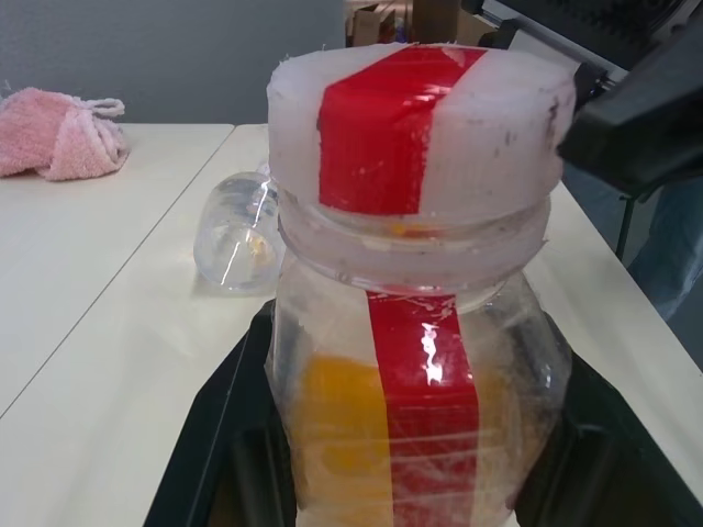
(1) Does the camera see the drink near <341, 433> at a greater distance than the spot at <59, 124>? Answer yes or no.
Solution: No.
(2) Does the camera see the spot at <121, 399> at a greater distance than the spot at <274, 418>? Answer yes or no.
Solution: Yes.
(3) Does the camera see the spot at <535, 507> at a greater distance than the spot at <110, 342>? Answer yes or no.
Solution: No.
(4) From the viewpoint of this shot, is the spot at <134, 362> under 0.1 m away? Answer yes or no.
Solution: No.
